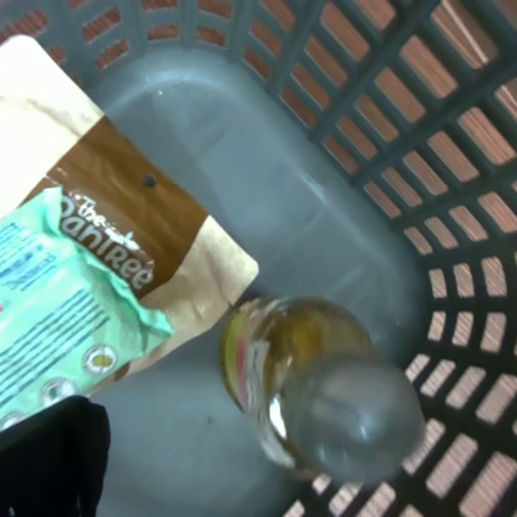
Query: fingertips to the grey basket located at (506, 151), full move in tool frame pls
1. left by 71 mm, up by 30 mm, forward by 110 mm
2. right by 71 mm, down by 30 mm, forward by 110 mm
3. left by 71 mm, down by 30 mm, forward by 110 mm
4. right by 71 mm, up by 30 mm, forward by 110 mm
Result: 4
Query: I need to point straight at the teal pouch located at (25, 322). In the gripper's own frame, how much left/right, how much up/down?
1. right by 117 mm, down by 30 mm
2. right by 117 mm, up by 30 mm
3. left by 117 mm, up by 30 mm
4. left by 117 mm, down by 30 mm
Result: 4
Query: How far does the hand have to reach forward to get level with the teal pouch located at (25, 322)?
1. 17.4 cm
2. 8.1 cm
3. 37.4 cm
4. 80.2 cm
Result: 2
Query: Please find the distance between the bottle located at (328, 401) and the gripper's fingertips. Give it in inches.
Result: 0.5 in
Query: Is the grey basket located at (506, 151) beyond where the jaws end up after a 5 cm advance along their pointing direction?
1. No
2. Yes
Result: 2
